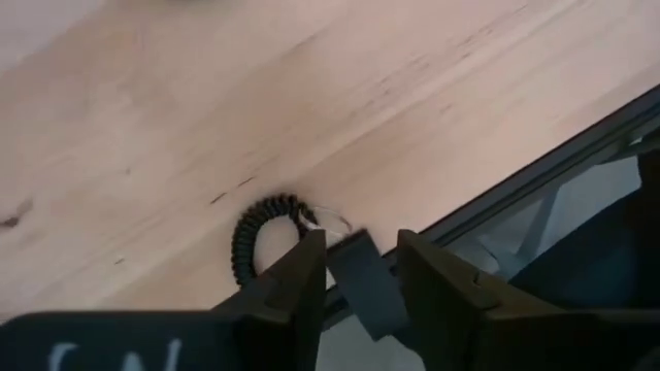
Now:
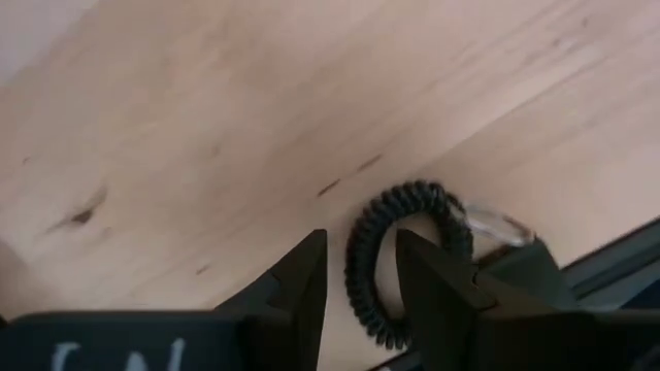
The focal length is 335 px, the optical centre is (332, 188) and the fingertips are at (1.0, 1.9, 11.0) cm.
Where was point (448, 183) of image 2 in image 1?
[300, 196]
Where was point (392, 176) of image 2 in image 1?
[263, 190]
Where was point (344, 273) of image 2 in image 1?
[231, 259]
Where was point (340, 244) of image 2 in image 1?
[227, 239]
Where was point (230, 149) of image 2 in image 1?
[138, 171]
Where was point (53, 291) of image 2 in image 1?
out of view
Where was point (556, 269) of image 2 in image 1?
[378, 256]
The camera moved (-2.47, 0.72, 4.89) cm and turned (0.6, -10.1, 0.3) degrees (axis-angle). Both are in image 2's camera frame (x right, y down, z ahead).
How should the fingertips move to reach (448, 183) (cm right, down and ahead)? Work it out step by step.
Match in image 1: (300, 196)
Lens distortion: small
With the camera's turn undone = (300, 196) rotated by (-0.6, 10.1, -0.3) degrees = (359, 200)
Shift in x = 359 − 448 = -89 px
Pixels from centre = 359 − 332 = 27 px
Depth = (focal length × move right − pixels from centre × move ahead) / shift = (335 × (-2.47) − 27 × 4.89) / (-89) = (-827.45 − 132.03) / (-89) = -959.48 / (-89) = 10.8 cm
Right of the camera = (x − centre x) × depth / focal length = (448 − 332) × 10.8 / 335 = 3.7 cm
Down from the camera = (y − centre y) × depth / focal length = (183 − 188) × 10.8 / 335 = -0.2 cm
From the fingertips = (right, down, depth) − fingertips = (3.7, -0.2, 10.8) − (1.0, 1.9, 11.0) = (2.7, -2.1, -0.2) cm
Is that point where the fingertips would close? no
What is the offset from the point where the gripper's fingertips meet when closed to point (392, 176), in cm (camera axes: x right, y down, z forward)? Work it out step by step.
Match in image 1: (263, 190)
Lens distortion: small
With the camera's turn undone = (263, 190) rotated by (-0.6, 10.1, -0.3) degrees = (323, 194)
Shift in x = 323 − 392 = -69 px
Pixels from centre = 323 − 332 = -9 px
Depth = (focal length × move right − pixels from centre × move ahead) / shift = (335 × (-2.47) − (-9) × 4.89) / (-69) = (-827.45 − (-44.01)) / (-69) = -783.44 / (-69) = 11.4 cm
Right of the camera = (x − centre x) × depth / focal length = (392 − 332) × 11.4 / 335 = 2.0 cm
Down from the camera = (y − centre y) × depth / focal length = (176 − 188) × 11.4 / 335 = -0.4 cm
From the fingertips = (right, down, depth) − fingertips = (2.0, -0.4, 11.4) − (1.0, 1.9, 11.0) = (1.0, -2.3, 0.4) cm
Is that point where the fingertips would close? no
